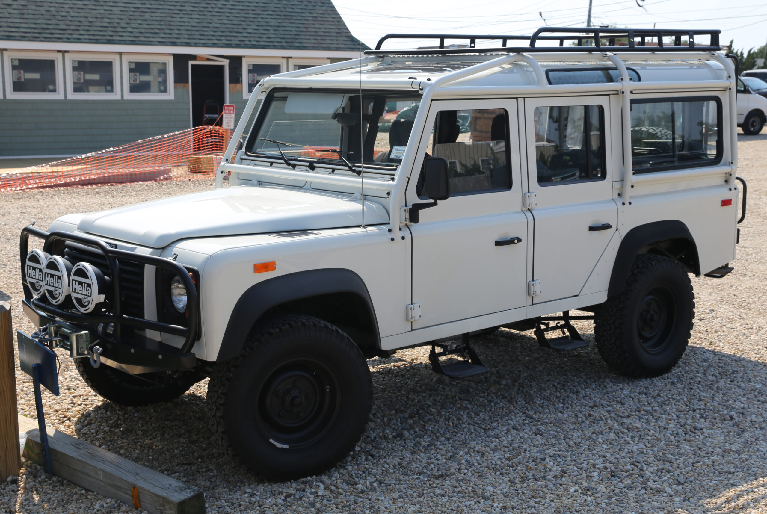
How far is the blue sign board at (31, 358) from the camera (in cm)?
376.0
